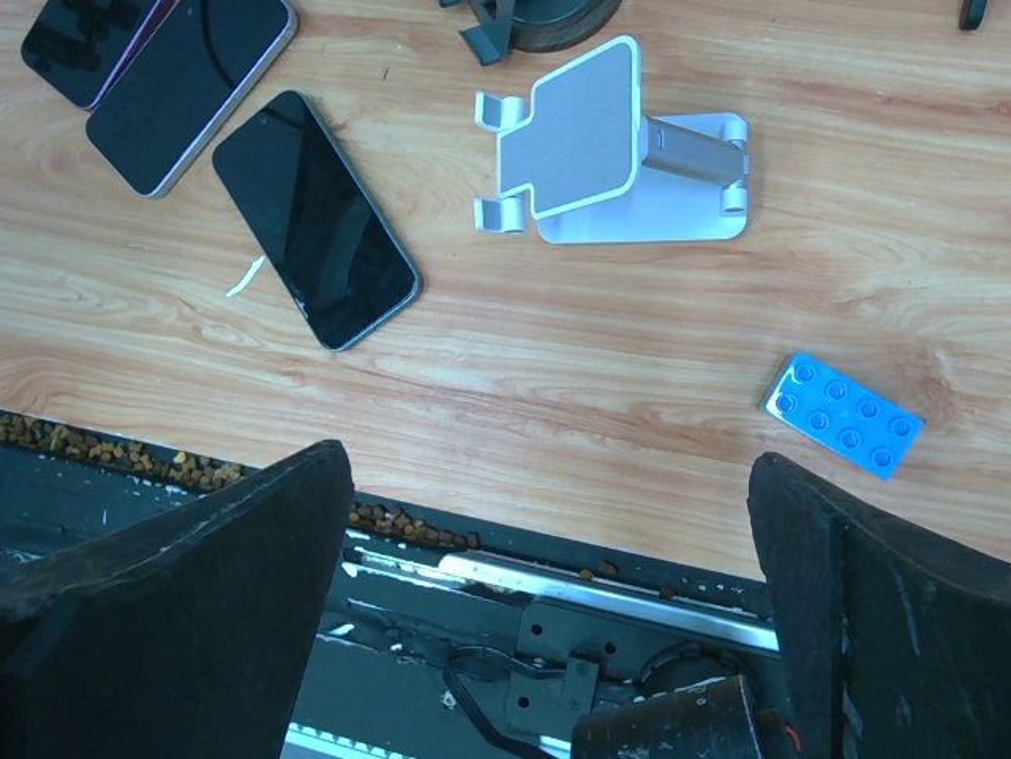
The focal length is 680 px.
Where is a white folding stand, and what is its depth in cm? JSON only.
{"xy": [632, 177], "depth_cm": 26.7}
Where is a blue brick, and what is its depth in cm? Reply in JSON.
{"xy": [819, 402], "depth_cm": 31.0}
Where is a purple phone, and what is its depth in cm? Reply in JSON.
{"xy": [84, 40], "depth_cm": 41.8}
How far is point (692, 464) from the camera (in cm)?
35.7
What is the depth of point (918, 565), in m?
0.08
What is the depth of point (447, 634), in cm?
37.8
